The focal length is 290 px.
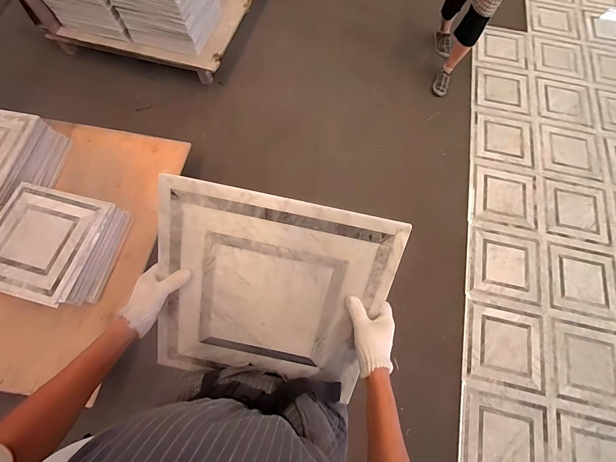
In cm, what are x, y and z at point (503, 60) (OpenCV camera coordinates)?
(133.8, -117.0, 195.6)

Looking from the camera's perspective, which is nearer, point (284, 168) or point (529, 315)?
point (529, 315)

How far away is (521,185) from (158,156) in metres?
1.961

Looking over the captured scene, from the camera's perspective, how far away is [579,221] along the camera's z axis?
1.506 m

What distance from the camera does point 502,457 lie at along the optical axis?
3.756 ft

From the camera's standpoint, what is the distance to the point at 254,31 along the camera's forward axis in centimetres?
200.9

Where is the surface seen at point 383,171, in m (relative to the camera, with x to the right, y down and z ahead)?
(0.445, -0.350, 1.690)

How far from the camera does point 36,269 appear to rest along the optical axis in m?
1.065

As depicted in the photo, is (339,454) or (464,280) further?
(464,280)

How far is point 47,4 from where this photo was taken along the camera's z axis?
1656 millimetres

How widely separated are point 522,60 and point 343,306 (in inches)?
95.32

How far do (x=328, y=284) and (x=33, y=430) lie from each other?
0.427m

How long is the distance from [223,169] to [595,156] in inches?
86.03

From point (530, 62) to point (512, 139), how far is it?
2.408 feet

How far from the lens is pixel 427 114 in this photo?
1777mm

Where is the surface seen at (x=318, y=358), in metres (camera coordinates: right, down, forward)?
(0.020, 0.245, 0.550)

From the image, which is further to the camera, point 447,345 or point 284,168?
point 284,168

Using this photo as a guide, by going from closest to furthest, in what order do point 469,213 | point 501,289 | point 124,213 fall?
1. point 124,213
2. point 501,289
3. point 469,213

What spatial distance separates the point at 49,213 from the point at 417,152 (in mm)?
1831

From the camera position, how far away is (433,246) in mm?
1544

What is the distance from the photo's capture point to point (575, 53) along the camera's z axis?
6.457 feet

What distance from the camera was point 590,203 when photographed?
1548mm

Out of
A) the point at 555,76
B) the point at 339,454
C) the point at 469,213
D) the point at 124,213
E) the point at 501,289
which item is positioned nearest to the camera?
the point at 339,454
